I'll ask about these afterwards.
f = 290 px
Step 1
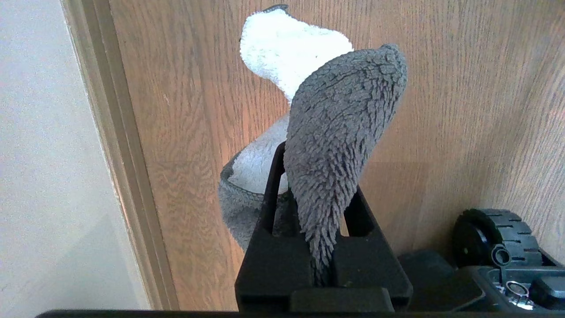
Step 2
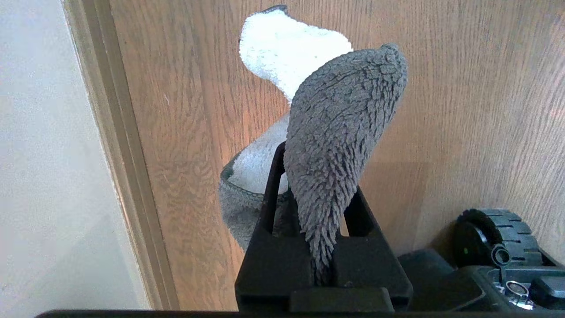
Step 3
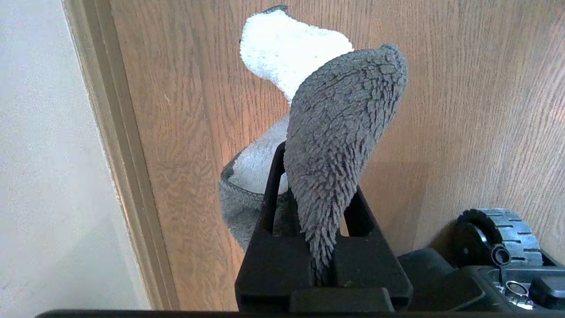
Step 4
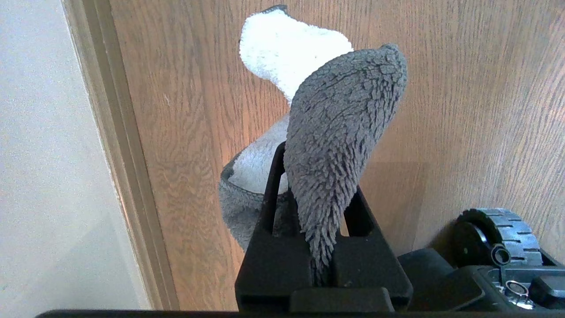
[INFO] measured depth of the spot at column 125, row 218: 46 centimetres
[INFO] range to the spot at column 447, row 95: 44 centimetres
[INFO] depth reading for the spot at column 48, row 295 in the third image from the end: 33 centimetres
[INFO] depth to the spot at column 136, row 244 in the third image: 49 centimetres
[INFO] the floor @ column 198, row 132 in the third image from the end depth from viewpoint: 47 centimetres
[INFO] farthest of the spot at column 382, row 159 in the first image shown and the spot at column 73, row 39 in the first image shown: The spot at column 382, row 159 in the first image shown
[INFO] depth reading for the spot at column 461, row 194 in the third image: 51 centimetres
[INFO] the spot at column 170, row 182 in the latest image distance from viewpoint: 51 centimetres
